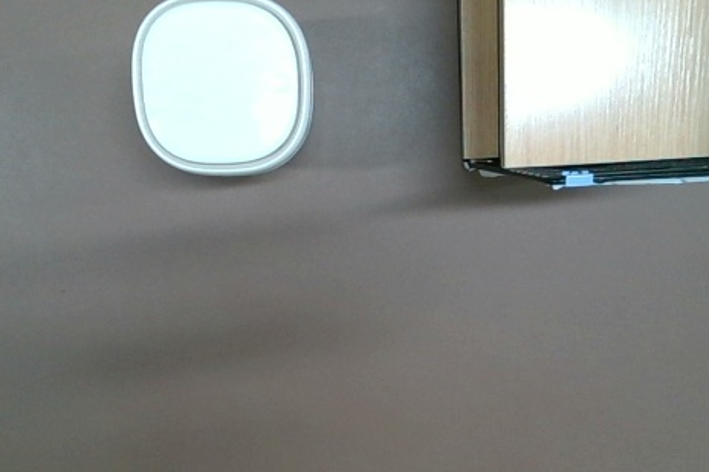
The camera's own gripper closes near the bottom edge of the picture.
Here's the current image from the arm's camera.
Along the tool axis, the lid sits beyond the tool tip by 0.30 metres.
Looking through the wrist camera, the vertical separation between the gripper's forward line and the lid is 0.16 metres up.
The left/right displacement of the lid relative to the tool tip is 0.08 metres left.
